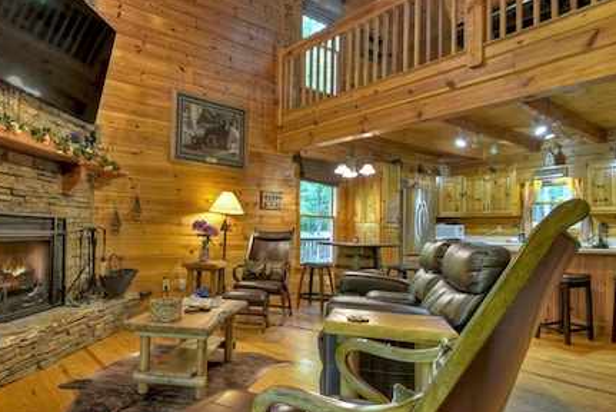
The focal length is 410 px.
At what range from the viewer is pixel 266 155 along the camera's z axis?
19.0 ft

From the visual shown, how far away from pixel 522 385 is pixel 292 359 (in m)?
1.55

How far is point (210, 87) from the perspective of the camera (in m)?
5.23

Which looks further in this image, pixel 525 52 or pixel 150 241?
pixel 150 241

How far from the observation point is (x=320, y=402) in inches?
37.6

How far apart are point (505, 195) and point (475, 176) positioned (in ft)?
2.14

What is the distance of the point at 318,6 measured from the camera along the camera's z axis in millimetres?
6509

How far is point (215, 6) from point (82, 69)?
2281 millimetres

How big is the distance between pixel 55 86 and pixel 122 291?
1968mm

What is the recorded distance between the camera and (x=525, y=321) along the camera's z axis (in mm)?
885

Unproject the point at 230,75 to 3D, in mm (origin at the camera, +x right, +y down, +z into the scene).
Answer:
(-1049, -1735, 5426)

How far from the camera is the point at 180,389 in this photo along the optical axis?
8.38 feet

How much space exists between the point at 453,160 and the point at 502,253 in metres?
6.20

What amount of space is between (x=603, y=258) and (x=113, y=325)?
4.86m

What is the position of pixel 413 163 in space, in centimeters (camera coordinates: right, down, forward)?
(185, -76, 781)

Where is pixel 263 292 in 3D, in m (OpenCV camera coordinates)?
(-0.47, 0.87, 4.14)

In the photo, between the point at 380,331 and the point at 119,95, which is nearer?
the point at 380,331

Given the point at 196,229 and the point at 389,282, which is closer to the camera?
the point at 389,282

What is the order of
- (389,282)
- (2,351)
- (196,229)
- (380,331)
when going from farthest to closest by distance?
(196,229)
(389,282)
(2,351)
(380,331)

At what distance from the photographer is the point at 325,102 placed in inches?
200

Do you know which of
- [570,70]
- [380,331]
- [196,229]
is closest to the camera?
[380,331]

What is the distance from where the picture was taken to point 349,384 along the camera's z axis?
1578 mm

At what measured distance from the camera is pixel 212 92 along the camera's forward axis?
5.25 metres
